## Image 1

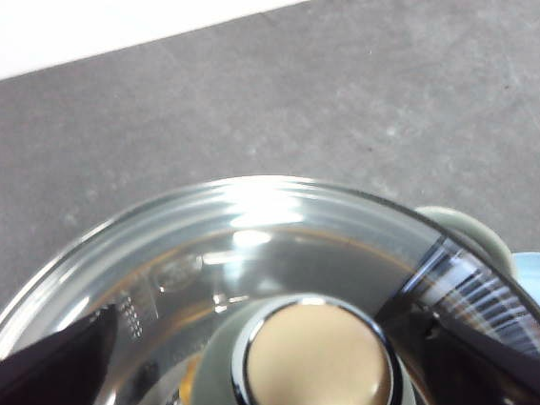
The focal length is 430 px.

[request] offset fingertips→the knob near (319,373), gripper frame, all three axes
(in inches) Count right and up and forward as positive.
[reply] (0.6, -0.3, -0.7)
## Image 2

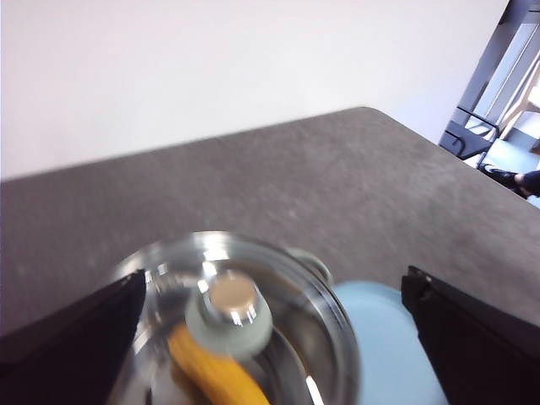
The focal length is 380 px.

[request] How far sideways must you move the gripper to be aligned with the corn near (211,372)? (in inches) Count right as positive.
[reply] -2.4
